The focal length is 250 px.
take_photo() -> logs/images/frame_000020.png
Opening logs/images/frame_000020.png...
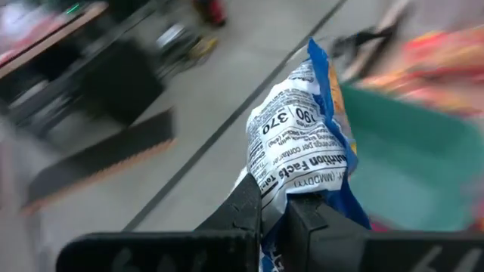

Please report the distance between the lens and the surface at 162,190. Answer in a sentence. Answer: The surface at 162,190 lies at roughly 162.1 centimetres from the camera.
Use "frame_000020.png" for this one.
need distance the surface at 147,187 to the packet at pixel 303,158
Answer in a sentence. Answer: In the real scene, the surface at 147,187 and the packet at pixel 303,158 are separated by 176.6 centimetres, point to point.
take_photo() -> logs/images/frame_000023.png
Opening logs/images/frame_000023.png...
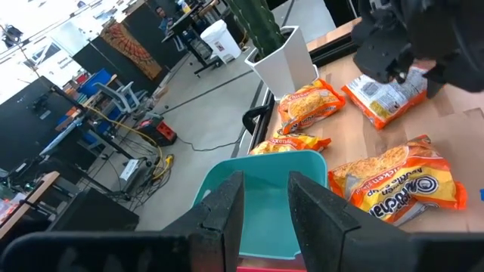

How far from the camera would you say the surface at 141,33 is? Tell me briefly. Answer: The surface at 141,33 is at a depth of 501.9 centimetres.
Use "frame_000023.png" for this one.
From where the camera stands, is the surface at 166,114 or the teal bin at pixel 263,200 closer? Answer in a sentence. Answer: Between the teal bin at pixel 263,200 and the surface at 166,114, the nearer to the camera turns out to be the teal bin at pixel 263,200.
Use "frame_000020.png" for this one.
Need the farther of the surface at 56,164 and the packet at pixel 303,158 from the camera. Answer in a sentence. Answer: Comparing the packet at pixel 303,158 and the surface at 56,164, the more distant object is the surface at 56,164.
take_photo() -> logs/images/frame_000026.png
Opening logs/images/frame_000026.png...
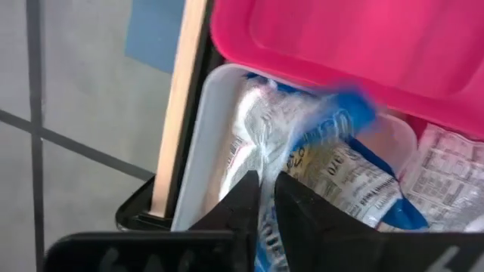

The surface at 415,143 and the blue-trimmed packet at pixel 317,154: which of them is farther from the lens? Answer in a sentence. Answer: Between the surface at 415,143 and the blue-trimmed packet at pixel 317,154, the object deeper in the scene is the surface at 415,143.
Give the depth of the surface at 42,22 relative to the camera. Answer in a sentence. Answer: In camera coordinates, the surface at 42,22 has a depth of 111.3 centimetres.
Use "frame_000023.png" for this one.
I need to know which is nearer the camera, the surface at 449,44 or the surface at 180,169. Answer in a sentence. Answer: Of the surface at 449,44 and the surface at 180,169, the shallower in depth is the surface at 449,44.
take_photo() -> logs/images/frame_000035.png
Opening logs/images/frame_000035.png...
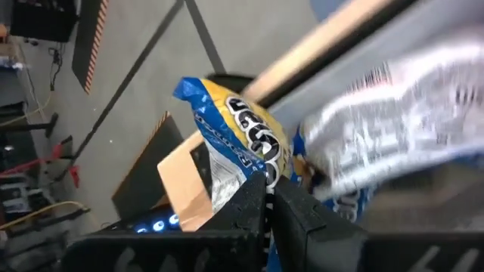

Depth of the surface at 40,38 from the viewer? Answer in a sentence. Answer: In camera coordinates, the surface at 40,38 has a depth of 257.6 centimetres.
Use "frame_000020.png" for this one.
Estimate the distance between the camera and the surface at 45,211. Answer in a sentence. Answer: The estimated depth of the surface at 45,211 from the camera is 192.9 centimetres.
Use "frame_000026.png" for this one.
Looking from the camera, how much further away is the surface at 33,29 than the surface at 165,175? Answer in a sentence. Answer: From the viewpoint, the surface at 33,29 is farther than the surface at 165,175 by approximately 89.0 centimetres.
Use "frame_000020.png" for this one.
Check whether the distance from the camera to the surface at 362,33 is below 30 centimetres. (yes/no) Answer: No
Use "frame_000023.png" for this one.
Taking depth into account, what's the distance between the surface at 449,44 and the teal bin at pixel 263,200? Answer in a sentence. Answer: As the crow flies, the surface at 449,44 to the teal bin at pixel 263,200 is 31.8 centimetres.
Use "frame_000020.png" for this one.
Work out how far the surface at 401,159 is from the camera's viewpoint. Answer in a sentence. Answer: Along the camera's viewing axis, the surface at 401,159 is 32.3 centimetres out.
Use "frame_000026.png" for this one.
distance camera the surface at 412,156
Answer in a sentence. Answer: Measured from the camera, the surface at 412,156 is 17.2 centimetres away.
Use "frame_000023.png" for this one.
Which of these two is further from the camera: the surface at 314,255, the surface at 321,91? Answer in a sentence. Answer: Of the pair the surface at 314,255 and the surface at 321,91, the one farther out is the surface at 321,91.
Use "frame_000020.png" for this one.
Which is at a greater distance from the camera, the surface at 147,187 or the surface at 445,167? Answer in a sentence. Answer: Out of the surface at 147,187 and the surface at 445,167, the one further from the camera is the surface at 147,187.
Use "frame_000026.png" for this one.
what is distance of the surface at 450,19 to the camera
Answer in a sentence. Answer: The camera is separated from the surface at 450,19 by 16.3 centimetres.
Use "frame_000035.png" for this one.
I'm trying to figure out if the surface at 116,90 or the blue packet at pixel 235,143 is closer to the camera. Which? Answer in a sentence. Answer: For the surface at 116,90 versus the blue packet at pixel 235,143, closer to the camera is the blue packet at pixel 235,143.
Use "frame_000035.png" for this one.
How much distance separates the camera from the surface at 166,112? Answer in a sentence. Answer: By my estimate, the surface at 166,112 is 173.9 centimetres from the camera.
